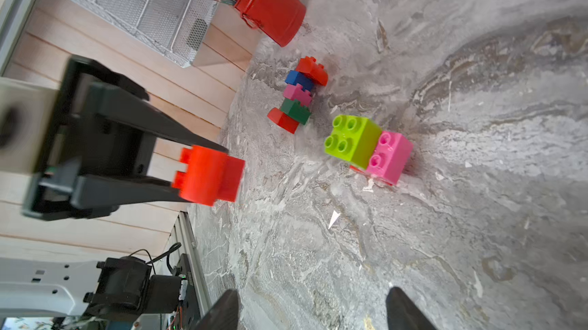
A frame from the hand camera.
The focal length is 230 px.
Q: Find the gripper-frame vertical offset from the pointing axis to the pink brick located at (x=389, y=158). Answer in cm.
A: 2.4 cm up
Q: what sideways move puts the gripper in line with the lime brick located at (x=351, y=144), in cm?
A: 2.5 cm to the right
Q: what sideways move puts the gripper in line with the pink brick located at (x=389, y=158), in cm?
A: 5.2 cm to the right
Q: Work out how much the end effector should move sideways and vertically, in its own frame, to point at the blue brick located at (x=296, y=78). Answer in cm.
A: 2.9 cm to the left; 5.2 cm up
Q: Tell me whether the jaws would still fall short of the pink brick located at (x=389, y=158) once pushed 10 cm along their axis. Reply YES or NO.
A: NO
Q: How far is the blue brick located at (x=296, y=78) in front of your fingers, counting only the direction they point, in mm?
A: approx. 292 mm
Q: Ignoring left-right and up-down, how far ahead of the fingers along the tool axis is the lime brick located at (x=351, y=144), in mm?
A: approx. 93 mm
